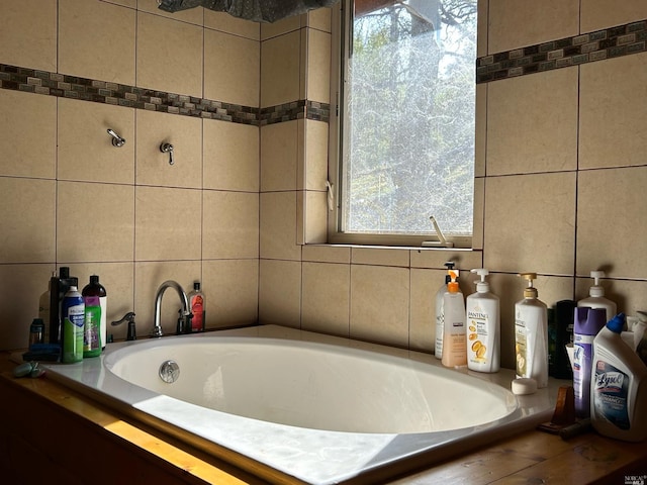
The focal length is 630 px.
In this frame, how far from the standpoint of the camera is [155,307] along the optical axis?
8.23ft

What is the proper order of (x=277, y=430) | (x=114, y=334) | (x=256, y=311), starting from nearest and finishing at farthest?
(x=277, y=430), (x=114, y=334), (x=256, y=311)

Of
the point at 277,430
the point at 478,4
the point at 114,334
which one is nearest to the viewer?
the point at 277,430

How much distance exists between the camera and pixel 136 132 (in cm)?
251

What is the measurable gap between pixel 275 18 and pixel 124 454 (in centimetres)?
108

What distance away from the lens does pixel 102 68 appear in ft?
7.87

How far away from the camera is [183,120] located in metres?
2.66

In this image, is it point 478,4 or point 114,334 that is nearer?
point 478,4

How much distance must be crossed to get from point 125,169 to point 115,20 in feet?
1.87

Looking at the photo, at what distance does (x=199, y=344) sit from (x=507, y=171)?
4.24ft

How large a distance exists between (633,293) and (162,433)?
1.26 metres

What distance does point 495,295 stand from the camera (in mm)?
1982

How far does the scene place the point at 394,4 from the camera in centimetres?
254

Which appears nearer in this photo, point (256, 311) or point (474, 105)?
point (474, 105)

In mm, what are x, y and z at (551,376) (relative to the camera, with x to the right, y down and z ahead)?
(669, 393, 1857)

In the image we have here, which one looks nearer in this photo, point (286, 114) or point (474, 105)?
point (474, 105)

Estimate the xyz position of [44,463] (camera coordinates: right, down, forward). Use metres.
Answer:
(-0.75, 0.59, 1.70)

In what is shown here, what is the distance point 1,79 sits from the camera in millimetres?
2164

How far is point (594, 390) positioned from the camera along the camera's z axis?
1.45 metres

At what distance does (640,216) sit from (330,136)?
56.4 inches

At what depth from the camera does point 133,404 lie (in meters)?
1.51

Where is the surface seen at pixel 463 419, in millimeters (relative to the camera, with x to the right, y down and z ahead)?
(398, 504, 1801)

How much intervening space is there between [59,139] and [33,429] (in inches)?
41.7
